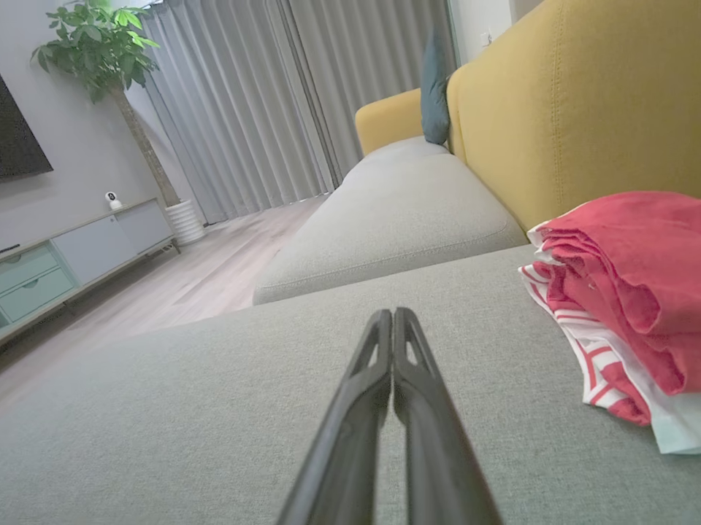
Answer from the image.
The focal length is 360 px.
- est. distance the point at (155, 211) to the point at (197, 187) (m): 1.1
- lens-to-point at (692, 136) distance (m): 0.5
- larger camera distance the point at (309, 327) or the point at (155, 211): point at (155, 211)
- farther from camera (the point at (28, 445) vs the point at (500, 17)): point at (500, 17)
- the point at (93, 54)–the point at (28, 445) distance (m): 3.4
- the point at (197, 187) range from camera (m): 4.1
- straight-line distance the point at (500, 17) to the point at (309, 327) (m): 1.9
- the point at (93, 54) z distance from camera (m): 2.9
